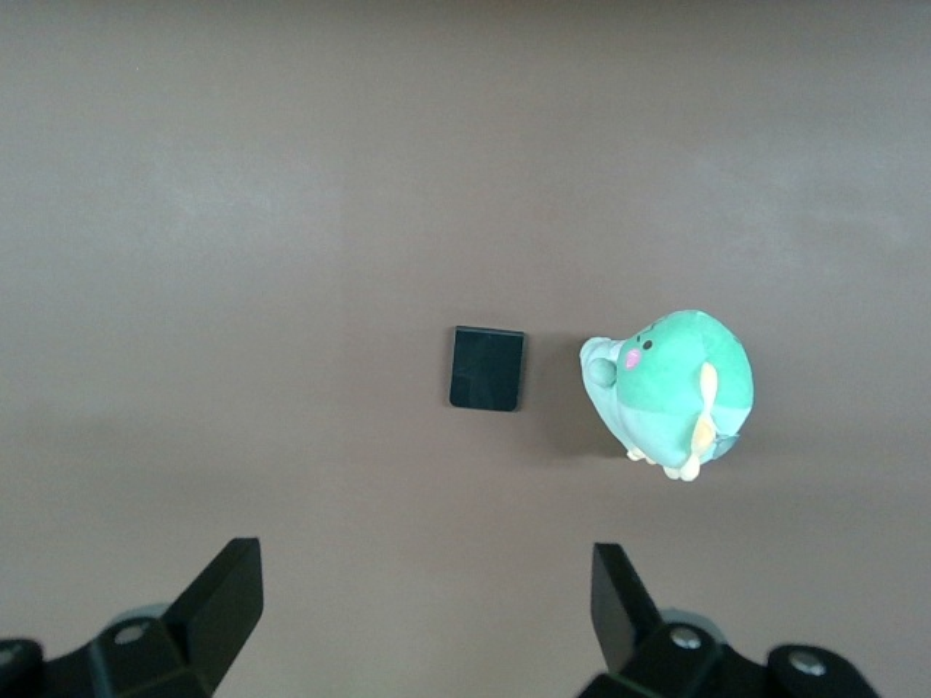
the green plush dinosaur z-depth ... 421 mm
the small black rounded-corner phone z-depth ... 597 mm
the small black rounded-corner phone width ... 75 mm
